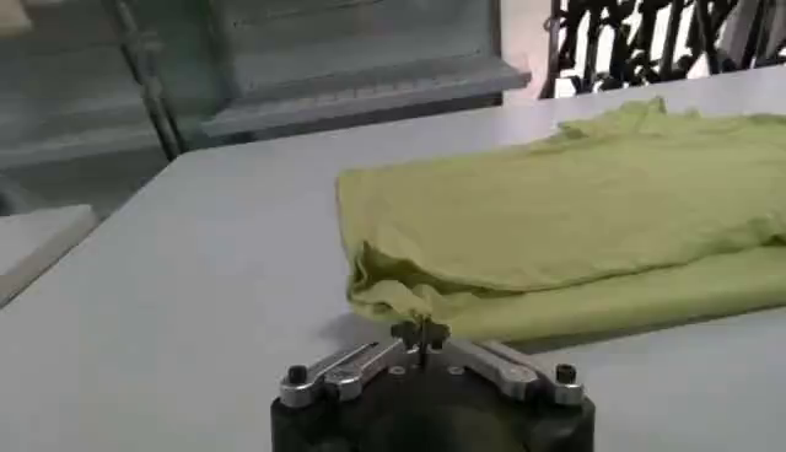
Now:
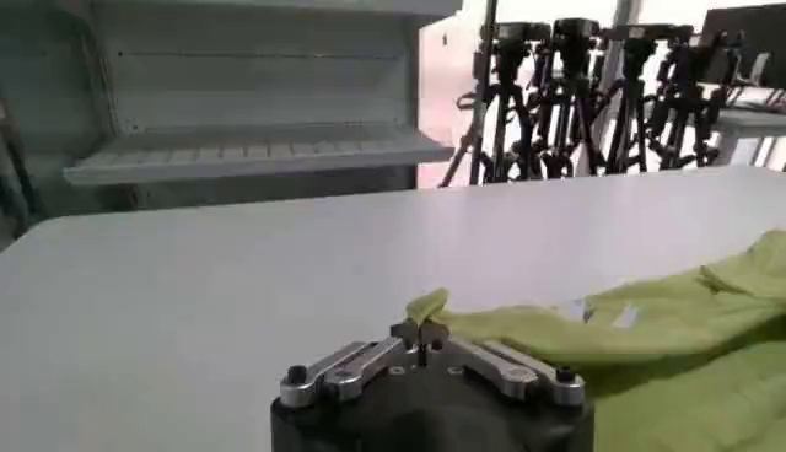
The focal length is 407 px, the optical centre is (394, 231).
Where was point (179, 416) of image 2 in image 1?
[245, 251]
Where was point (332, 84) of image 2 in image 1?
[414, 23]
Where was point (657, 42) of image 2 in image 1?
out of view
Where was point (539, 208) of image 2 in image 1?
[572, 117]
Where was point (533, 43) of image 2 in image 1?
out of view
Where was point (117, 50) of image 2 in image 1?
[232, 21]
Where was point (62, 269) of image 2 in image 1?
[192, 181]
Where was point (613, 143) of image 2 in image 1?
[748, 45]
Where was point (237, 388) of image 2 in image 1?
[280, 238]
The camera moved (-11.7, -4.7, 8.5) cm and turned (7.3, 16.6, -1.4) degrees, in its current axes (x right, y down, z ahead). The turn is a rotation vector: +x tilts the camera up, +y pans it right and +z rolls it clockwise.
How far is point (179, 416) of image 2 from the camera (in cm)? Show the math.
In image 1: (245, 251)
Lens distortion: small
Corrected for the turn = (245, 251) rotated by (-7.3, -16.6, 1.4) degrees = (85, 306)
Parallax in y = 306 - 416 = -110 px
Pixels from centre = 306 - 231 = 75 px
Depth = (focal length * move down - pixels from centre * move ahead) / parallax = (407 * (-4.7) - 75 * 8.5) / (-110) = (-1912.9 - 637.5) / (-110) = -2550.4 / (-110) = 23.2 cm
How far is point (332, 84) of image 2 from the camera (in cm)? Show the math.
In image 1: (414, 23)
Lens distortion: small
Corrected for the turn = (414, 23) rotated by (-7.3, -16.6, 1.4) degrees = (301, 80)
Parallax in x = 301 - 332 = -31 px
Pixels from centre = 301 - 394 = -93 px
Depth = (focal length * move right - pixels from centre * move ahead) / parallax = (407 * (-11.7) - (-93) * 8.5) / (-31) = (-4761.9 - (-790.5)) / (-31) = -3971.4 / (-31) = 128.1 cm
